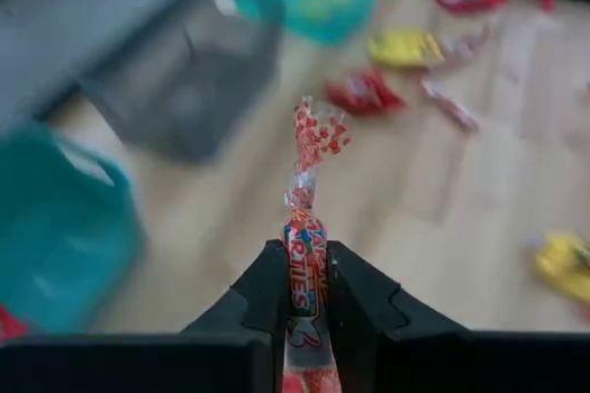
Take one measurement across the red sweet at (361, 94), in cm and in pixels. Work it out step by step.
Actual size ≈ 6.2 cm
Endpoints: (330, 100), (389, 89)
Size in pixels = √((389 - 330)² + (100 - 89)²) = 60 px
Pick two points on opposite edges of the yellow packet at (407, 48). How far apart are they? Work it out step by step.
Actual size ≈ 8.5 cm
Endpoints: (369, 48), (441, 48)
Size in pixels = 441 - 369 = 72 px
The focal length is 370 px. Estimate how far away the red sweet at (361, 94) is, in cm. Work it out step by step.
Depth = focal length × actual size / size in pixels = 370 × 6.2 / 60 = 38.2 cm
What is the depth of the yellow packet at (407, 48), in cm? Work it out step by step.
Depth = focal length × actual size / size in pixels = 370 × 8.5 / 72 = 43.7 cm
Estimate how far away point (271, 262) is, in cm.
9.0
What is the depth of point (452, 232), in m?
0.310
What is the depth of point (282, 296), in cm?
7.6
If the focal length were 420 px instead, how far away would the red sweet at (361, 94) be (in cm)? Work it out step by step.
Depth = focal length × actual size / size in pixels = 420 × 6.2 / 60 = 43.4 cm
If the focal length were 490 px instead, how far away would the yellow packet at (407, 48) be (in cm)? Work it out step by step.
Depth = focal length × actual size / size in pixels = 490 × 8.5 / 72 = 57.8 cm
